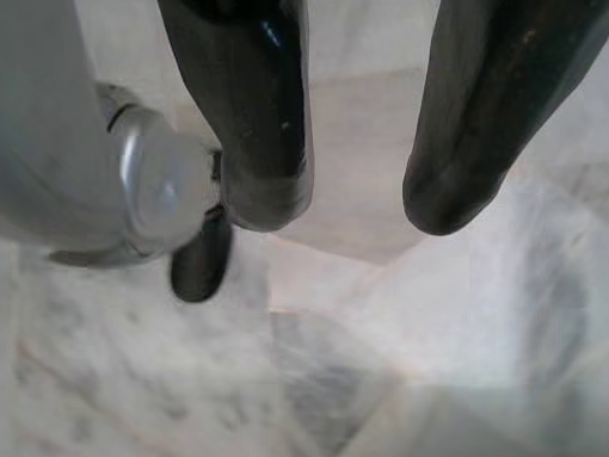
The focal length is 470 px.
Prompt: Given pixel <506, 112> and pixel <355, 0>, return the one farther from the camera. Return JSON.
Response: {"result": "pixel <355, 0>"}

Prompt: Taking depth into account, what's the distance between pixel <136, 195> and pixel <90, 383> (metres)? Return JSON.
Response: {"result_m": 0.451}

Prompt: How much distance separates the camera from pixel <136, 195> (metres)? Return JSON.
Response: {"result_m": 0.246}

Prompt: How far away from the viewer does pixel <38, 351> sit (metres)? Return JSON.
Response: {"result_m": 0.601}

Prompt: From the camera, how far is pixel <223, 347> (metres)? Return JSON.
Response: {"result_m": 0.607}

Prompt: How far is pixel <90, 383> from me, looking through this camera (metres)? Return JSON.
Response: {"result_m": 0.600}

